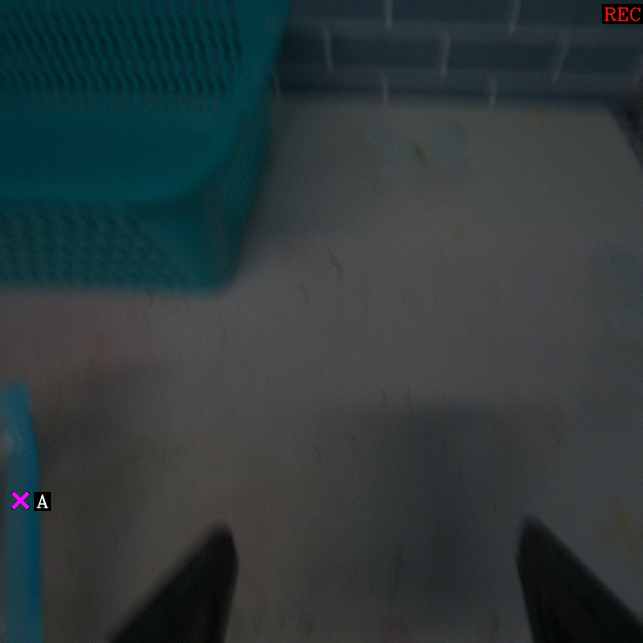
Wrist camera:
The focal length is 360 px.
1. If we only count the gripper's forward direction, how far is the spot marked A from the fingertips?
6.5cm
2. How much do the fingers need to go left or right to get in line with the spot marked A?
Left: 17.1cm
